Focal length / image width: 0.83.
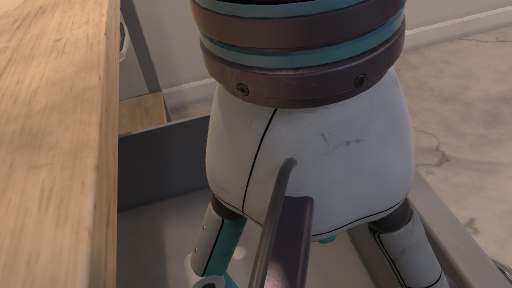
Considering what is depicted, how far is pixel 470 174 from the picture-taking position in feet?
4.405

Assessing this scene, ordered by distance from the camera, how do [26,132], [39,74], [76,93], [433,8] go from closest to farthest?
[26,132] < [76,93] < [39,74] < [433,8]

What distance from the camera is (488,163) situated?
1368 millimetres

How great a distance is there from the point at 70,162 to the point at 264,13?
0.559 feet

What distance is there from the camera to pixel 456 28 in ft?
6.374

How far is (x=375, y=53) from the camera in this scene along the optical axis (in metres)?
0.106

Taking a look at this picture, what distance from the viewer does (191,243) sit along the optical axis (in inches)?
14.45

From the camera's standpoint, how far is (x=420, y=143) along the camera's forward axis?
1.480m

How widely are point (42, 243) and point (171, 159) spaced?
0.200m

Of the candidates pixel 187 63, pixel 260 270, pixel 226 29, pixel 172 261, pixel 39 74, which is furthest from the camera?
pixel 187 63

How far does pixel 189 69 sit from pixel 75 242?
64.16 inches

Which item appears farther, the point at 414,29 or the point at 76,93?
the point at 414,29

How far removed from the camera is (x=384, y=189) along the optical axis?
12.9 cm

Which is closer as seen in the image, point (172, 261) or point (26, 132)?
point (26, 132)

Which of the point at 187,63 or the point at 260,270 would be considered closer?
the point at 260,270

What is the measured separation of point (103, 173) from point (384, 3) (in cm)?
18.4

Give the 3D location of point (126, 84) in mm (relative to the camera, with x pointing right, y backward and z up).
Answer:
(-528, -1736, 243)

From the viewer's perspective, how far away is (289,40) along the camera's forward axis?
3.82 inches

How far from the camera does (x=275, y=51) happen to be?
102 mm

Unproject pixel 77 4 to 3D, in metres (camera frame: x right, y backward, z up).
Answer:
(-0.174, -0.414, 0.136)

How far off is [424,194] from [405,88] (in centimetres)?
161.2

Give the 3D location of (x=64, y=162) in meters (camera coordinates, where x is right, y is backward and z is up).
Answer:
(-0.102, -0.227, -0.010)

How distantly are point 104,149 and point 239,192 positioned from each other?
14.3cm
